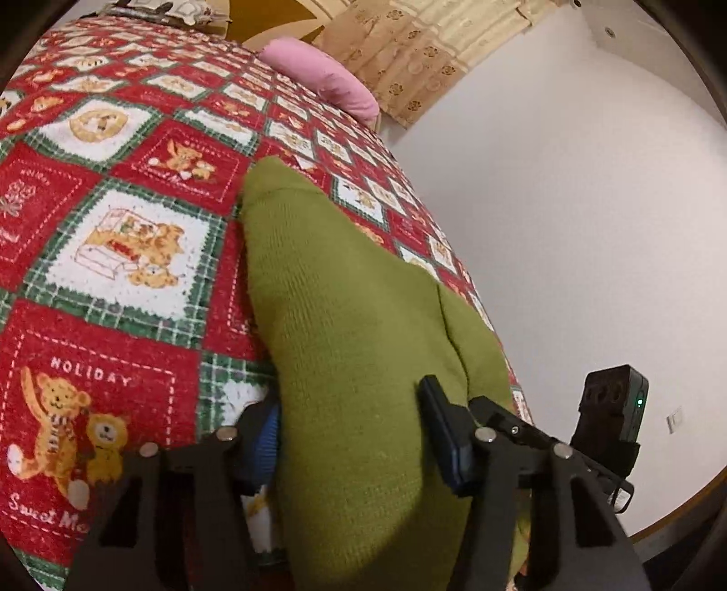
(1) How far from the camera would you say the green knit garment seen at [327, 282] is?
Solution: ~11.0 centimeters.
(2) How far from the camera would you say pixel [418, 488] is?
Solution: ~7.5 centimeters.
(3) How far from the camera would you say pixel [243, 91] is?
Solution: ~32.3 centimeters.
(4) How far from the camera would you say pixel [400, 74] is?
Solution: ~106.8 centimeters.
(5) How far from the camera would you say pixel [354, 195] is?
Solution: ~31.4 centimeters.
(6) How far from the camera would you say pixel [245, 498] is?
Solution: ~7.8 centimeters.
